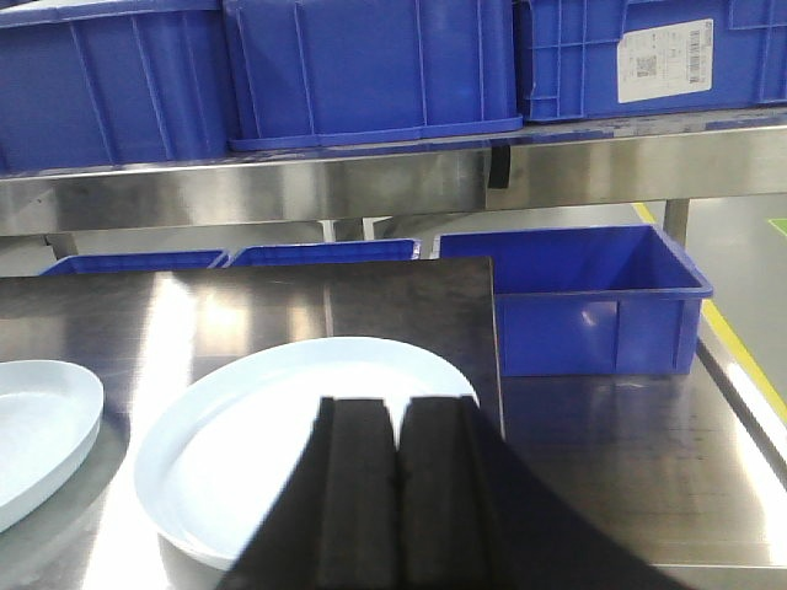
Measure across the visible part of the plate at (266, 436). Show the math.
True size ≈ 16.6 cm
Endpoints: (152, 517), (402, 342)
Size in the image = √((402 - 152)² + (517 - 342)²) = 305 px
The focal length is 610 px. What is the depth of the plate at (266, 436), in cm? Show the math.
Distance from the camera = focal length · true size / size in the image = 610 · 16.6 / 305 = 33.2 cm
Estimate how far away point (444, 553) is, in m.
0.078
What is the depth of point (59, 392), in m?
0.396
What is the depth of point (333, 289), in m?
0.527
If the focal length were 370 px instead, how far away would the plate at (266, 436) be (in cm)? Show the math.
Distance from the camera = focal length · true size / size in the image = 370 · 16.6 / 305 = 20.1 cm
